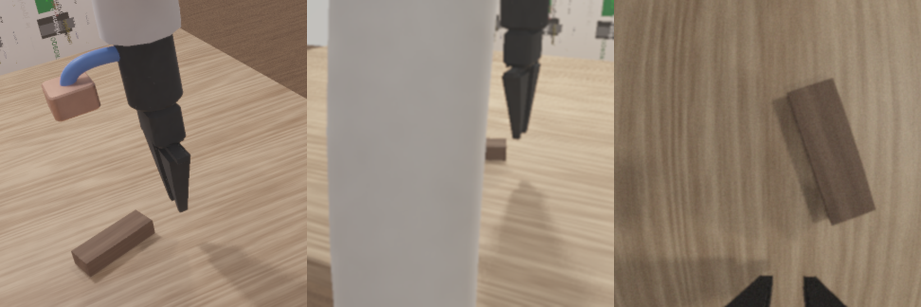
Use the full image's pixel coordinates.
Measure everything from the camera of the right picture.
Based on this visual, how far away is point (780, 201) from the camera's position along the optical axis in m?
0.191

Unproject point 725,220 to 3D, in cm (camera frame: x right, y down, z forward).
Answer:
(-3.2, 5.0, 19.5)

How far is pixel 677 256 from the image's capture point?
201mm

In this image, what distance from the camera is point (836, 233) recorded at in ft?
0.617

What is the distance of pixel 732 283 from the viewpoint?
0.197 m

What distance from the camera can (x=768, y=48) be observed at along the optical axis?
0.615ft

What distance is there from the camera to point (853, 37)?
7.12 inches

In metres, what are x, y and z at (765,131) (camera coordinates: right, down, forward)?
(-0.001, -0.016, 0.190)

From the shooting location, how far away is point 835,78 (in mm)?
184

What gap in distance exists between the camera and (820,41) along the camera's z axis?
0.183 m

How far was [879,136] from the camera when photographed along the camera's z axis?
0.598ft
